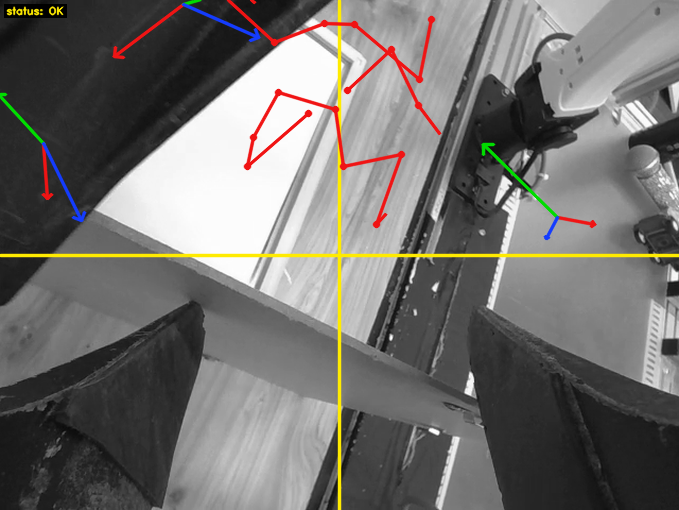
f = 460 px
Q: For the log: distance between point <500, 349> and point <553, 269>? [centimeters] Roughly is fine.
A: 59 cm.
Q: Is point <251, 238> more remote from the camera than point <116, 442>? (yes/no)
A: Yes.
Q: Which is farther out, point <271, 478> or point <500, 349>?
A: Point <271, 478>.
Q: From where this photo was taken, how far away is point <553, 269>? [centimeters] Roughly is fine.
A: 64 cm.
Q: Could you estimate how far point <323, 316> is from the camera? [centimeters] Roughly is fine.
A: 45 cm.
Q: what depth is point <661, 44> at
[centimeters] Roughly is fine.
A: 37 cm.
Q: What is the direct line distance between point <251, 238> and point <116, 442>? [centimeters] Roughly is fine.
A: 34 cm.
